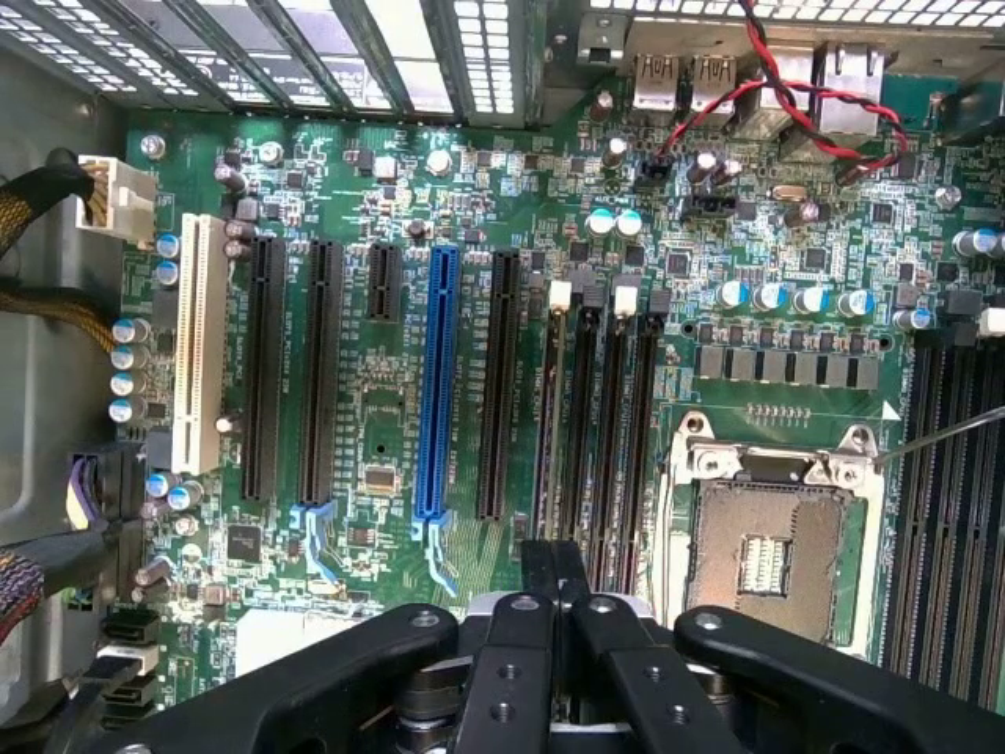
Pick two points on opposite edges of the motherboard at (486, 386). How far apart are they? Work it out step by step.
True size ≈ 27.2 cm
Opposite edges: (120, 408), (915, 361)
Size in pixels = sqrt((915 - 120)^2 + (408 - 361)^2) = 796 px
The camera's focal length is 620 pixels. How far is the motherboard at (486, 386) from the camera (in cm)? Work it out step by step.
Depth = focal length * true size / size in pixels = 620 * 27.2 / 796 = 21.2 cm
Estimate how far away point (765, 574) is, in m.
0.212
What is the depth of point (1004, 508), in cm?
20.8
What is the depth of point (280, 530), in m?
0.220
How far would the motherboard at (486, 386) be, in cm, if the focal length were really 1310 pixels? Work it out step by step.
Depth = focal length * true size / size in pixels = 1310 * 27.2 / 796 = 44.8 cm
